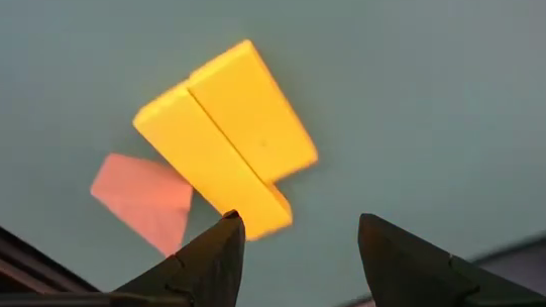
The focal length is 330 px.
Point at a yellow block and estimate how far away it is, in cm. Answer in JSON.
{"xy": [173, 121], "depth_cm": 13.8}
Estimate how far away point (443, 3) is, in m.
0.132
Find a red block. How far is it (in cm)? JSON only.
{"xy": [139, 187], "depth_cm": 15.4}
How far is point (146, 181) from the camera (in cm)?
15.4
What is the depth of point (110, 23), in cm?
12.6
